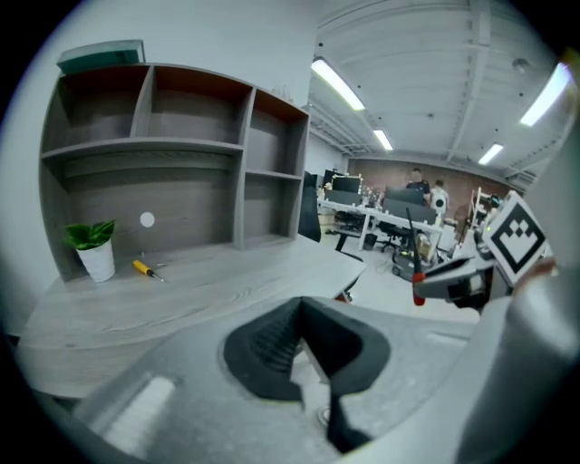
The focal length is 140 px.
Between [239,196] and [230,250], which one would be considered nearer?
[239,196]

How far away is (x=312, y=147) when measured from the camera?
152.87 inches

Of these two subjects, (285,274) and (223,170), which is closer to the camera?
(285,274)

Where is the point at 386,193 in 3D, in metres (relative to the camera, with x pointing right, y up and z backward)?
(1.531, 0.614, -2.019)

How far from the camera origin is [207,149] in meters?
0.341

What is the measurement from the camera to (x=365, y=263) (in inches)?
77.22

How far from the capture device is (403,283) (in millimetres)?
1469

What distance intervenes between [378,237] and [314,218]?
264.9 centimetres

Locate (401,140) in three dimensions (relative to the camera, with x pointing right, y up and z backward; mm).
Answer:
(3050, 2581, -2909)

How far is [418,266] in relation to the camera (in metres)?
0.173

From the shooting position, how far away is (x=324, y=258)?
1.599 feet

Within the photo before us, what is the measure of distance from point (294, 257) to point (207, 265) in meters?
0.280

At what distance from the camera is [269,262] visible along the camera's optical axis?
423 millimetres

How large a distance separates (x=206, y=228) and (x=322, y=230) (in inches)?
113.54

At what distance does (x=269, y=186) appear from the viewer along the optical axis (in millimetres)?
608

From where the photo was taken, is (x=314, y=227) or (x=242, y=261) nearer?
(x=242, y=261)

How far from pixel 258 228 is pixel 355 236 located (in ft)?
2.780
